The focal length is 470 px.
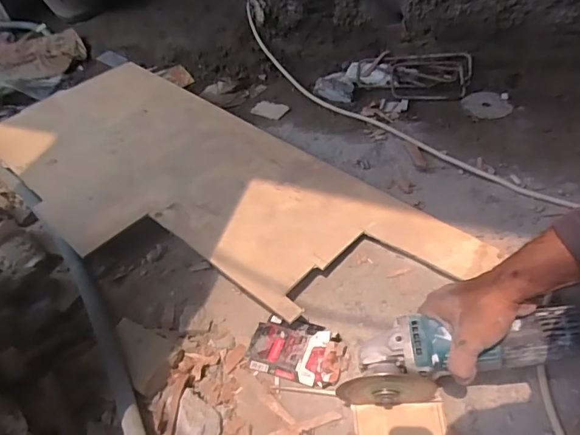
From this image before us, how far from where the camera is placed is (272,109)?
1.047 metres

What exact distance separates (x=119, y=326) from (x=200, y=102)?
558 mm

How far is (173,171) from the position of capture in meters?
0.862

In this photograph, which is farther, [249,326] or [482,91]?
[482,91]

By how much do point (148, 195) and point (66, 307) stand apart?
233 millimetres

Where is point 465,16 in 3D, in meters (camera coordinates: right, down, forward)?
(0.374, -0.429, 0.993)

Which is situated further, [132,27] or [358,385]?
[132,27]

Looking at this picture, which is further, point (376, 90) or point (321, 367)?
point (376, 90)

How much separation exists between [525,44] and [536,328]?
0.733 m

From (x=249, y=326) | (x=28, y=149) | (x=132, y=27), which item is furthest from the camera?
(x=132, y=27)

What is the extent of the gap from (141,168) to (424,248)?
531 mm

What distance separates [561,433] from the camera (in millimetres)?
500

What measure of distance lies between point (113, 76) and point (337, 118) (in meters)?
0.577

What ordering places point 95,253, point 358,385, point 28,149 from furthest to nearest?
1. point 28,149
2. point 95,253
3. point 358,385

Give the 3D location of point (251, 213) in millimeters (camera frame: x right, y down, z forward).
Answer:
(-63, -6, 755)

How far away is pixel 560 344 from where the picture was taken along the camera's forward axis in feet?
1.512

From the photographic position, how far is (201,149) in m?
0.908

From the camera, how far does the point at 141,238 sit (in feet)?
2.526

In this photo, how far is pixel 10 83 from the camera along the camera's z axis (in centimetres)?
125.0

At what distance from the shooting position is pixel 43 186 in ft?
2.765

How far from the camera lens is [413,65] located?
3.340 ft

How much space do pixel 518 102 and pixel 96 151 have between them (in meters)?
0.853

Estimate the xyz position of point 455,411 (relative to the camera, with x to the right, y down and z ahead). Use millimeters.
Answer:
(191, 224, 538)
